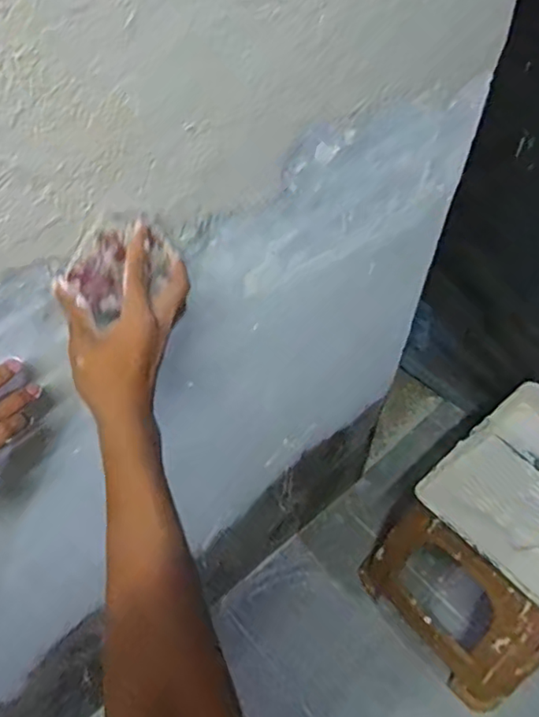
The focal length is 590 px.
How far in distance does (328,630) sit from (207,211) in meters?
1.129

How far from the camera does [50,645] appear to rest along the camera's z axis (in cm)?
94.1

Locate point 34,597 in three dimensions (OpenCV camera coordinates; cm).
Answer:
(-33.2, 32.7, 82.8)

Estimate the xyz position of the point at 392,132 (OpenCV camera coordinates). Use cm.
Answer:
(14.4, -27.6, 69.6)

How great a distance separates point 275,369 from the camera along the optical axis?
2.924 feet

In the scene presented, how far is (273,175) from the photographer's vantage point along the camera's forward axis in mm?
598

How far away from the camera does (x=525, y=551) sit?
105.4 centimetres

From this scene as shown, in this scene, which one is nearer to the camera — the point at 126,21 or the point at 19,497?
the point at 126,21

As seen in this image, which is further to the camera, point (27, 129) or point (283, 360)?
point (283, 360)

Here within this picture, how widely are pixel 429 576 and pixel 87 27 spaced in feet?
4.647

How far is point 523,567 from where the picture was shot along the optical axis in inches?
41.03

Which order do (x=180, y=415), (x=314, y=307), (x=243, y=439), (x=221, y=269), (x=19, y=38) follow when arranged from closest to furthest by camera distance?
(x=19, y=38), (x=221, y=269), (x=180, y=415), (x=314, y=307), (x=243, y=439)

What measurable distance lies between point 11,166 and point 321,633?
1.285m

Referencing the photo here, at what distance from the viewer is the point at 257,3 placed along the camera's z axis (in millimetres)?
449

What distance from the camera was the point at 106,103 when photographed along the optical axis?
0.410 meters

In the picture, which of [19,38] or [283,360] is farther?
[283,360]

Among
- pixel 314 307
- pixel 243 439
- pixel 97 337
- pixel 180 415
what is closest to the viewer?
pixel 97 337

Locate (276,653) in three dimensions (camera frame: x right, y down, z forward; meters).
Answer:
(0.003, 0.633, 1.376)

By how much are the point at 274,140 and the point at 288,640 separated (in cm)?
115.9

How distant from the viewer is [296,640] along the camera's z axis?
1.374 m

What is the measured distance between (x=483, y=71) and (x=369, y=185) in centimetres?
22.0

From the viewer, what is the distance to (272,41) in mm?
484

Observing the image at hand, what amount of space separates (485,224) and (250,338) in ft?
2.241
